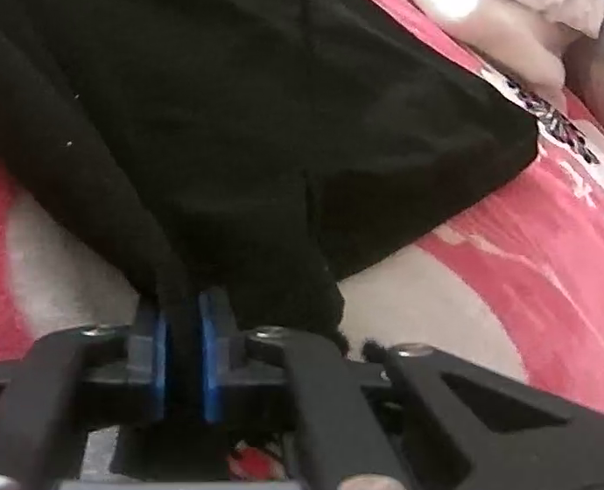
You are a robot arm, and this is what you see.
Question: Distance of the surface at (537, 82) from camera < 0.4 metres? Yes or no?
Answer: no

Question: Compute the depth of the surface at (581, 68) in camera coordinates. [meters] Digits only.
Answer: 0.752

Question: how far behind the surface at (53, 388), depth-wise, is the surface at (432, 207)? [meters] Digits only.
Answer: 0.200

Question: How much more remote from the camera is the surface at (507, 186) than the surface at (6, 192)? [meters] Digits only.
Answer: 0.217

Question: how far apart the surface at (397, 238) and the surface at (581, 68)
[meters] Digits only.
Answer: 0.631

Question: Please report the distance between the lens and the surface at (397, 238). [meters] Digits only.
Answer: 0.251

